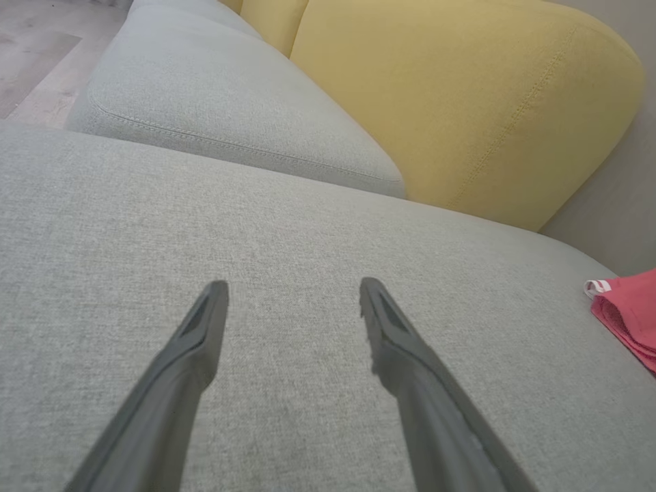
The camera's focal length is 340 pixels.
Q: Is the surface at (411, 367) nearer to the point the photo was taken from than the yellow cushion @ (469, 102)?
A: yes
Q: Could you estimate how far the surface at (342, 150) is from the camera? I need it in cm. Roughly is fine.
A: The surface at (342, 150) sits about 57 cm away.
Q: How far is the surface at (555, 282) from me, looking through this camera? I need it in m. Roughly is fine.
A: Around 0.37 m.
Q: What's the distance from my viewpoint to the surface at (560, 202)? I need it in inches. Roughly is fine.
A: Maybe 28 in.
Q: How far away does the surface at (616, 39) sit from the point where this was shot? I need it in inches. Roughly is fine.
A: 22 in or so.
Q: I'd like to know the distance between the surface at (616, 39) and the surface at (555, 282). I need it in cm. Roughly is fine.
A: I'd say 46 cm.
